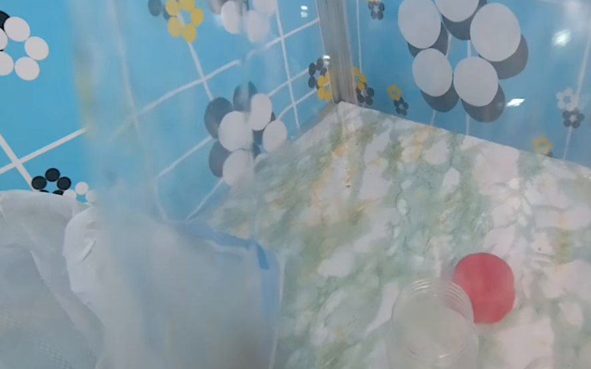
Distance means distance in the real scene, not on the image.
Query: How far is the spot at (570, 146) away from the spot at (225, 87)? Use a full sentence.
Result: The actual distance between the spot at (570, 146) and the spot at (225, 87) is close to 46.5 centimetres.
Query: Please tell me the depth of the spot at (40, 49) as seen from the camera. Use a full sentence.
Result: In camera coordinates, the spot at (40, 49) has a depth of 51.0 centimetres.
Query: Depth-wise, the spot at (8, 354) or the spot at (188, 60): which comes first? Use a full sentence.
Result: Looking at the spot at (8, 354) and the spot at (188, 60), what sits nearer the lens is the spot at (8, 354).
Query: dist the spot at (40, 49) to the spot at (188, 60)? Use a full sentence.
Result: Taking depth into account, the spot at (40, 49) and the spot at (188, 60) are 13.9 centimetres apart.
